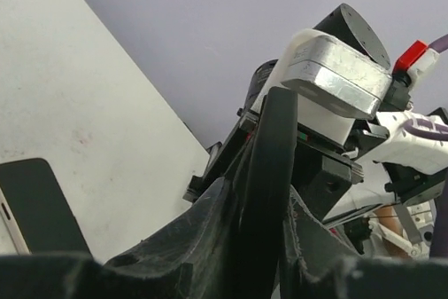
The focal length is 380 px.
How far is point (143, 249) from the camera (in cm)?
8.1
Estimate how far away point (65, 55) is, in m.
0.583
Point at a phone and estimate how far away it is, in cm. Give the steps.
Pixel: (22, 184)
Edges: (6, 226), (65, 199)
Apparent size = √((65 - 6)² + (226 - 199)²) = 65 px
Real size ≈ 6.9 cm
Depth = focal length × real size / apparent size = 380 × 6.9 / 65 = 40.3 cm
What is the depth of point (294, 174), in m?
0.222
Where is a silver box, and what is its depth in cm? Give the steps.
Pixel: (333, 75)
Edges: (295, 54), (380, 100)
Apparent size = √((380 - 295)² + (100 - 54)²) = 97 px
Real size ≈ 4.7 cm
Depth = focal length × real size / apparent size = 380 × 4.7 / 97 = 18.4 cm
